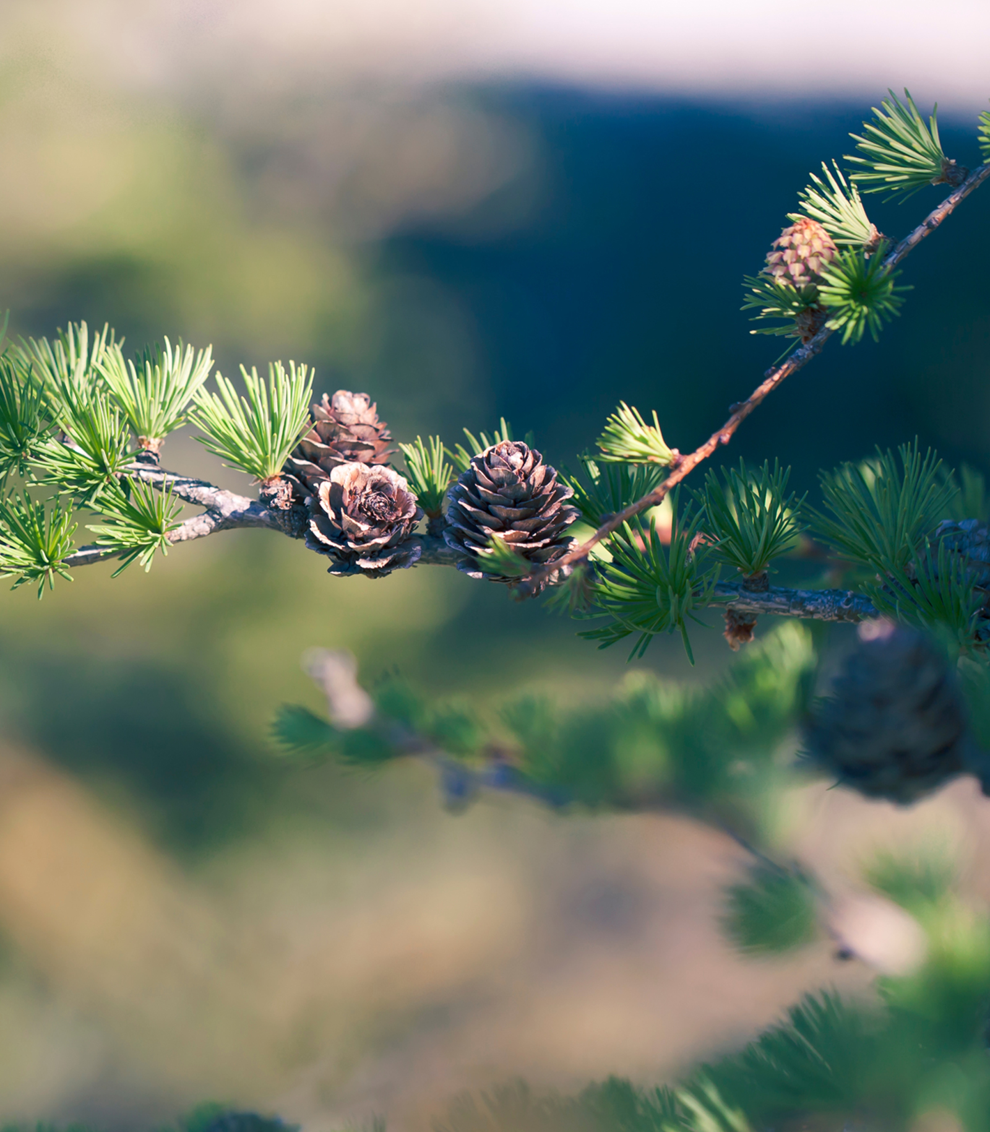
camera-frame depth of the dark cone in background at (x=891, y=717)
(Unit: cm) 16.9cm.
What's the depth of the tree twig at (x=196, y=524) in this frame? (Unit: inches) 9.2in.
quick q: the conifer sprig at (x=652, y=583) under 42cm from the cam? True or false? True.
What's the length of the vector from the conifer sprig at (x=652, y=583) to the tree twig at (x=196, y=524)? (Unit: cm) 9.3cm.
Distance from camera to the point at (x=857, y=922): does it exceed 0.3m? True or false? False.
